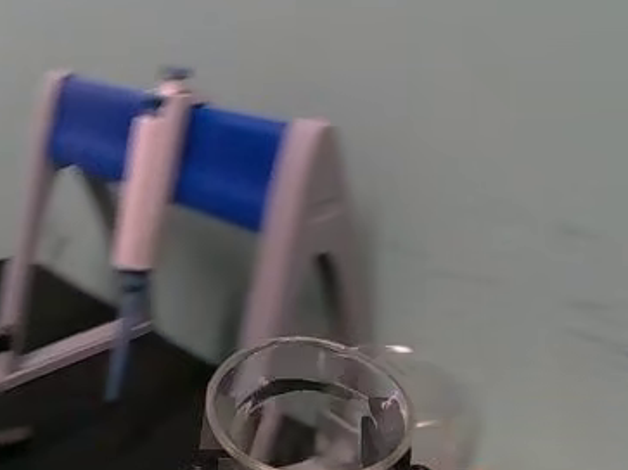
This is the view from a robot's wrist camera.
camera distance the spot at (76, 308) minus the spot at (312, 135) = 36cm
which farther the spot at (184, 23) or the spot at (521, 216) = the spot at (184, 23)
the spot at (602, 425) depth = 41cm
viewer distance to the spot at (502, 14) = 39cm
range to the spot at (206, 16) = 55cm
